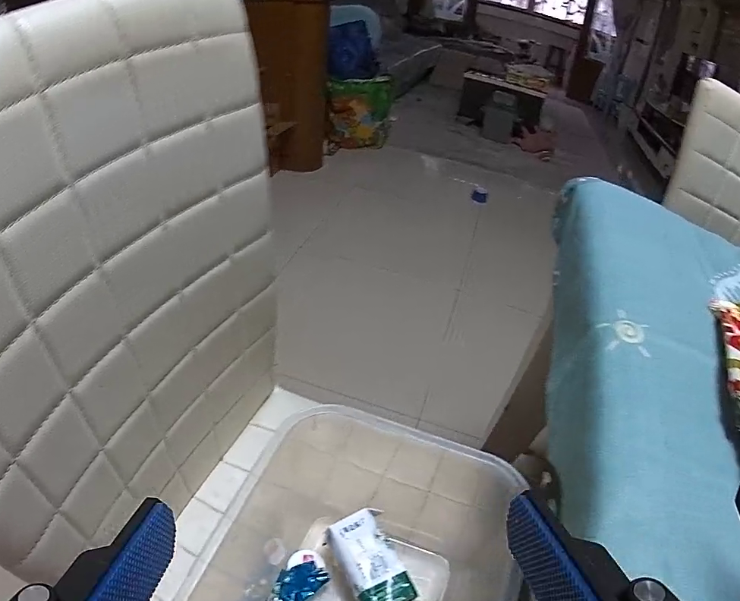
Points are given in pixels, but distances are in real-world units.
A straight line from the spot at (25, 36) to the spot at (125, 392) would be 273mm long.
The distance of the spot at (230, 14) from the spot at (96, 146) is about 158mm.
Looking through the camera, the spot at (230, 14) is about 312mm away.
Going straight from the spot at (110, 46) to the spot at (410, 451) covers 397mm.
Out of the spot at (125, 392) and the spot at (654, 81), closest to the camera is the spot at (125, 392).
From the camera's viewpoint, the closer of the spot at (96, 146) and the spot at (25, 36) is the spot at (25, 36).
